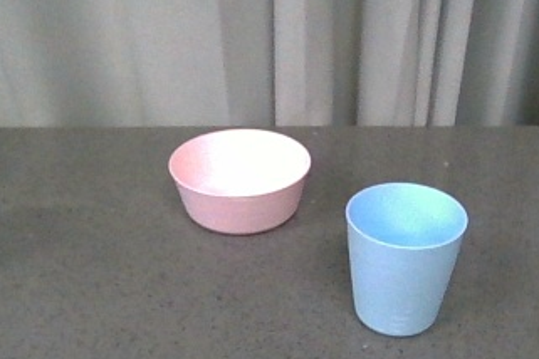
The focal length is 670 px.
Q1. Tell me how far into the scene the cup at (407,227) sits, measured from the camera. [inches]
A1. 18.6 inches, roughly.

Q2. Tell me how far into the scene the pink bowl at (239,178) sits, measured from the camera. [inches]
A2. 25.2 inches, roughly.

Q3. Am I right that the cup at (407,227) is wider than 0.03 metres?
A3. Yes.

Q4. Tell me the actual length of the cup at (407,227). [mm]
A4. 105 millimetres, roughly.

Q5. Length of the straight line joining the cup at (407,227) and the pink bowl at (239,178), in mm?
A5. Roughly 216 millimetres.

